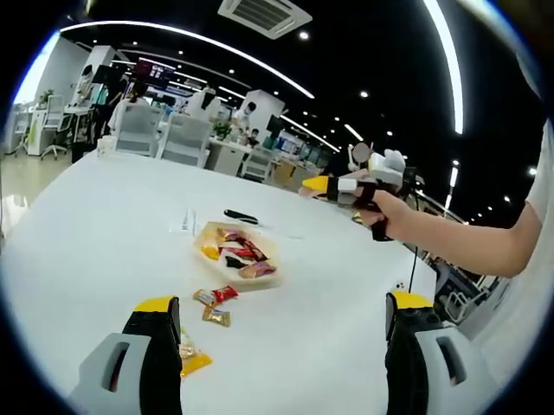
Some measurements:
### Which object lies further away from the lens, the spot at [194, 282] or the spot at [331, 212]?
The spot at [331, 212].

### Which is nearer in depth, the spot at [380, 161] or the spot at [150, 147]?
The spot at [380, 161].

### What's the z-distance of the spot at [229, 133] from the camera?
2.918 m.

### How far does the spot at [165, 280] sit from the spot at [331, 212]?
1.220 m.

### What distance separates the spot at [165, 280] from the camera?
0.255 m.

